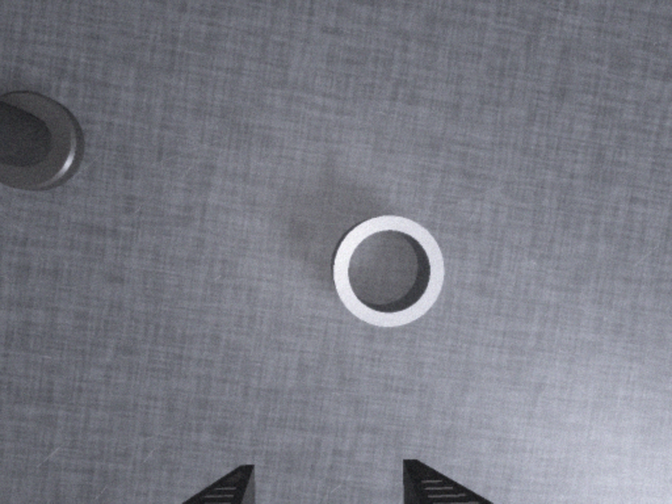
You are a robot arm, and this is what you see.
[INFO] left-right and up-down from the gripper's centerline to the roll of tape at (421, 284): 9 cm right, 2 cm up
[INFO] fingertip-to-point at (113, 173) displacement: 20 cm left, 13 cm up, 33 cm forward
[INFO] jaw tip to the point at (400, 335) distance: 36 cm
